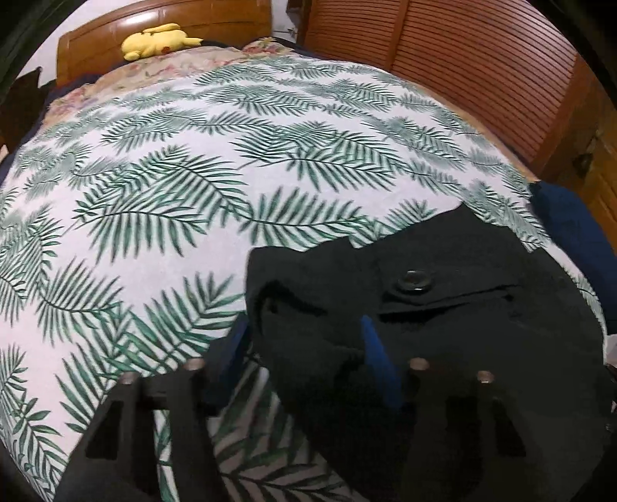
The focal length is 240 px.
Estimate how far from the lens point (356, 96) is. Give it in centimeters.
43.7 cm
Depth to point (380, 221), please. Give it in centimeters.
20.7 cm
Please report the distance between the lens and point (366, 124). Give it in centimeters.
33.8 cm
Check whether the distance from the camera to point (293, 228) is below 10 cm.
no
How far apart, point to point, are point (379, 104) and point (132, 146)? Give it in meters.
0.471 m
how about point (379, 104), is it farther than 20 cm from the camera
yes
